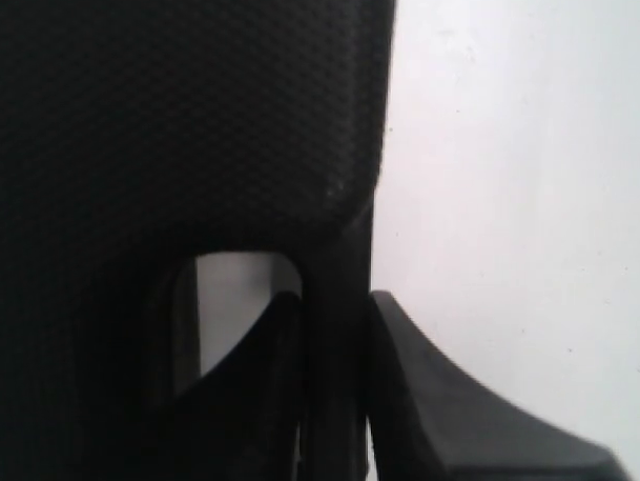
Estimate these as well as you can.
Give me the depth of the spot at column 62, row 406. 90 millimeters
Guess how far the textured case @ column 179, row 121 is from the lens. 76 millimeters
As seen in the photo, which lies farther from the camera: the spot at column 594, row 297 or the spot at column 512, row 42? The spot at column 594, row 297
Can you tell me which is farther away, the spot at column 157, row 18 or the spot at column 606, row 396? The spot at column 606, row 396
